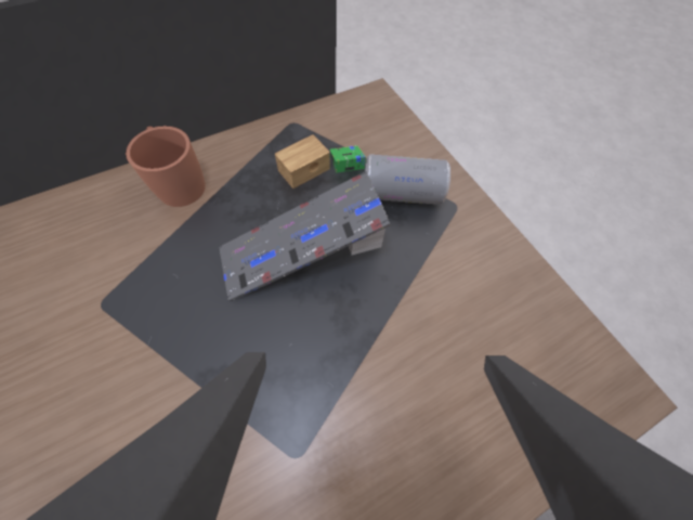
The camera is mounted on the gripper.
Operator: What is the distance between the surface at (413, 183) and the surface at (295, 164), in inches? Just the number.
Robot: 7.1
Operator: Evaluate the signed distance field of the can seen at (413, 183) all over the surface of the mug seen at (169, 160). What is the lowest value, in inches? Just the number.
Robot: 9.7
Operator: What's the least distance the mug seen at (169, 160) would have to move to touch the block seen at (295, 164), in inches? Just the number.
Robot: 4.5
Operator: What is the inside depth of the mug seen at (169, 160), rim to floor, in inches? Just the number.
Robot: 3.3
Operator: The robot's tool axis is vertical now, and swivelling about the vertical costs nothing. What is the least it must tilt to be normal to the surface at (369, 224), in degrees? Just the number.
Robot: 22
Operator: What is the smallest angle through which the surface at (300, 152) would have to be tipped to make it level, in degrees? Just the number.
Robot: 0
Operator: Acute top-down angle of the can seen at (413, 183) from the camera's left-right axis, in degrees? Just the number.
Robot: 4
